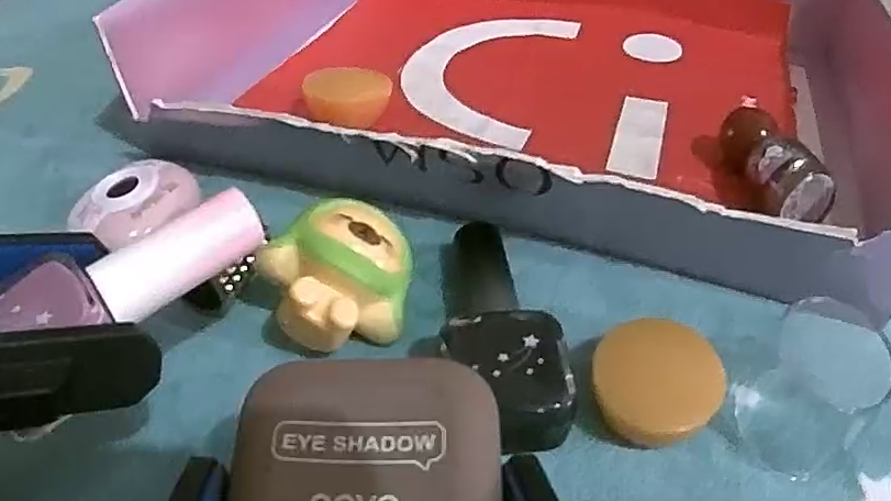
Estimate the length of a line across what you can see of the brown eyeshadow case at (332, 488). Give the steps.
Physical size: about 4.5 cm
Edge pixels: (230, 488), (500, 488)
Size in pixels = 500 - 230 = 270 px
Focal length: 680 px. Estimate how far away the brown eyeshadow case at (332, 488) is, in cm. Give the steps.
Distance from the camera = focal length * physical size / size in pixels = 680 * 4.5 / 270 = 11.3 cm
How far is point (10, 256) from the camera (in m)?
0.15
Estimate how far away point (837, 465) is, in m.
0.15
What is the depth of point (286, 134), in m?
0.23
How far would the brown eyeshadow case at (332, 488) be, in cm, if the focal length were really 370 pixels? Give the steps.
Distance from the camera = focal length * physical size / size in pixels = 370 * 4.5 / 270 = 6.2 cm
